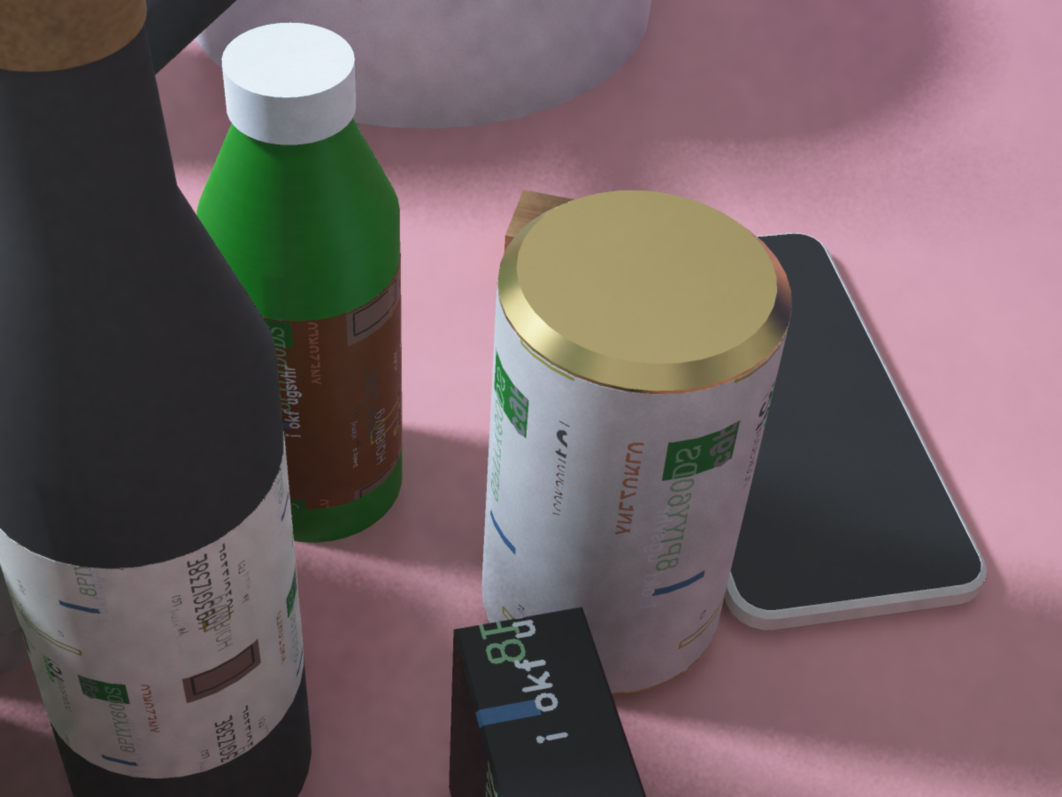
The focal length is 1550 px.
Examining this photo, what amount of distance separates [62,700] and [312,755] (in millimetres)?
82

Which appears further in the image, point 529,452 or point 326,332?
point 326,332

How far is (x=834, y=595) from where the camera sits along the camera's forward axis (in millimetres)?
426

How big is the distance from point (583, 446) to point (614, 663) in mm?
80

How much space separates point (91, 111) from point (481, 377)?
0.262m

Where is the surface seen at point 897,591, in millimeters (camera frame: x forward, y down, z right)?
(428, 54, 102)

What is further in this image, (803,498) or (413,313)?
(413,313)

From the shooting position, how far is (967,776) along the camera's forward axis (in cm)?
39.8

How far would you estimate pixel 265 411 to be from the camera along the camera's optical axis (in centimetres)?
28.8

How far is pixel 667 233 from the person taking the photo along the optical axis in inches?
13.89

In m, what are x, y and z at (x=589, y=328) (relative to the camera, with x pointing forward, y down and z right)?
(0.329, -0.015, 0.013)

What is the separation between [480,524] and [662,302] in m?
0.133

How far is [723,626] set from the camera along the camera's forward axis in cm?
42.7

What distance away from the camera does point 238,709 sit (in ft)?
1.096

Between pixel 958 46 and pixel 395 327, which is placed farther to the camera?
pixel 958 46

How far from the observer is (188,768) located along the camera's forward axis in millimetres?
340

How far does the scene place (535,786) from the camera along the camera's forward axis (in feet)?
1.024
